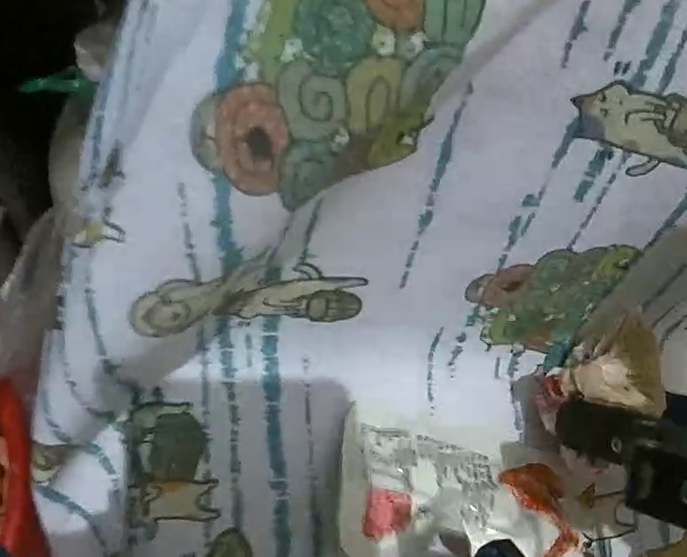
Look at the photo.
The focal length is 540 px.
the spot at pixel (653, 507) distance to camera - 12.2 centimetres.
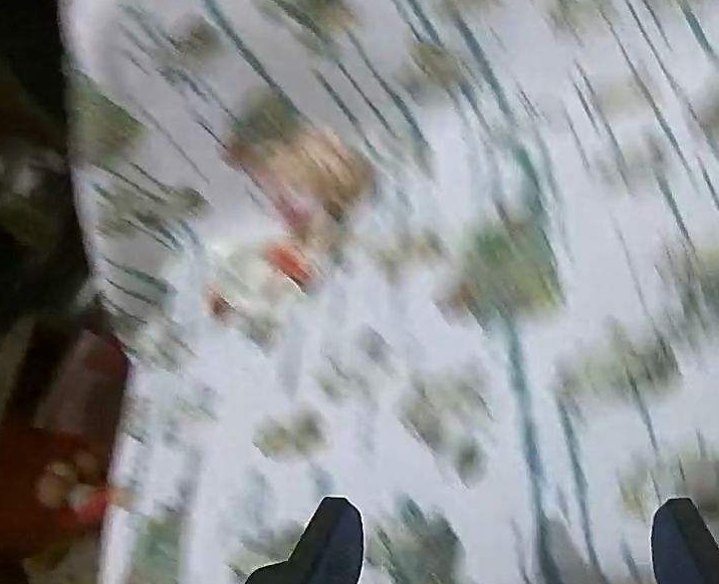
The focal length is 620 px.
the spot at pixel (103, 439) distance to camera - 67.8 centimetres.
